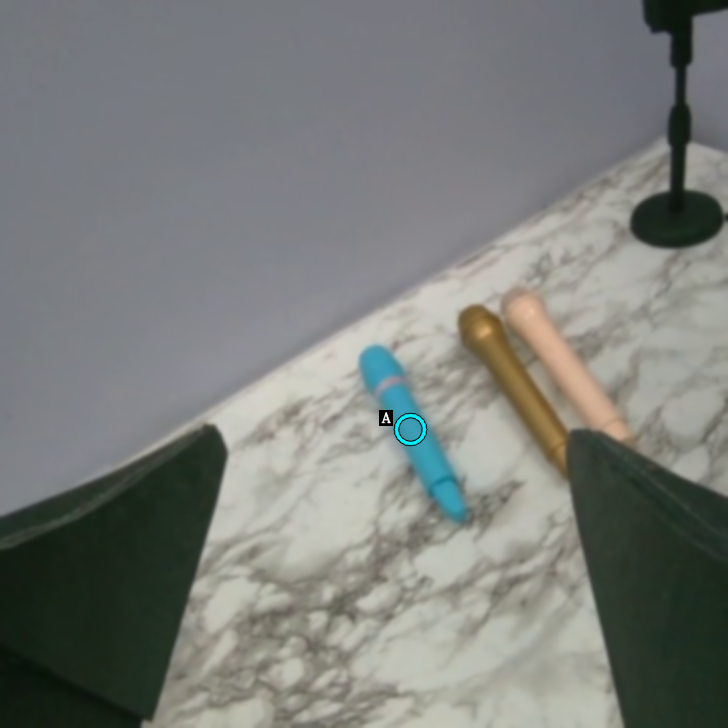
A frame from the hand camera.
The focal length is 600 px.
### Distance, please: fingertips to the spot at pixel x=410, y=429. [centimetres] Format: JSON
{"estimate_cm": 43.8}

